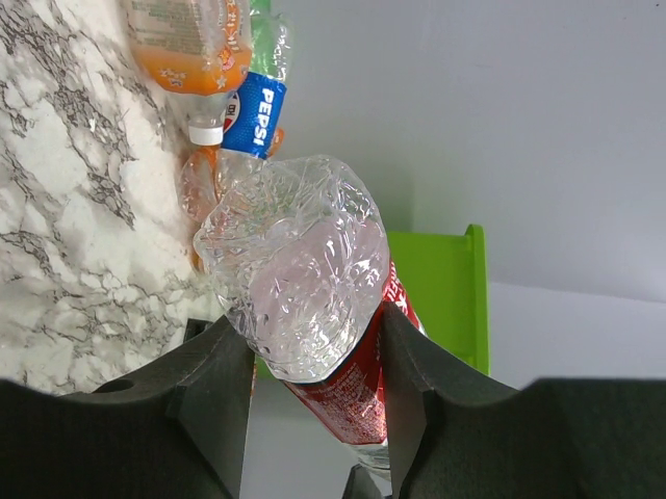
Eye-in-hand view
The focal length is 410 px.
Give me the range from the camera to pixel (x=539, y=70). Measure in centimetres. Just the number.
54.9
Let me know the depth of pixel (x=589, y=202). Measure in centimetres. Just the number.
73.6
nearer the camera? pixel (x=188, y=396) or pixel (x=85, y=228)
pixel (x=188, y=396)
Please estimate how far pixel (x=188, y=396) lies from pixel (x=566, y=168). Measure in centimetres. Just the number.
75.3
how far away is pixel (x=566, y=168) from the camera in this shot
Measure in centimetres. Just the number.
68.0
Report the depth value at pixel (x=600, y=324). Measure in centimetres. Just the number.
93.4
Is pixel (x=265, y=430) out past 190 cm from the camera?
Nope
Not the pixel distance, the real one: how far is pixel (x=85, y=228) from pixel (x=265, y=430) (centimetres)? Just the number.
63.7
